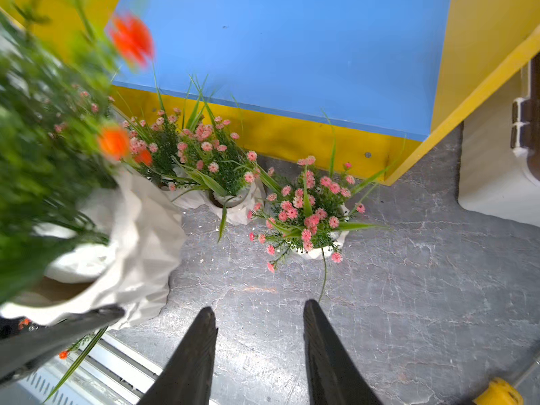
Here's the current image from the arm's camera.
Is the yellow-handled screwdriver positioned to the left or right of the gripper in this frame? -> Right.
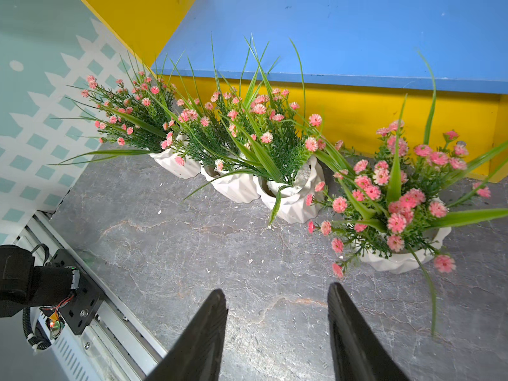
Is the white ribbed pot near (x=294, y=210) positioned to the left or right of the gripper in this frame? -> Right.
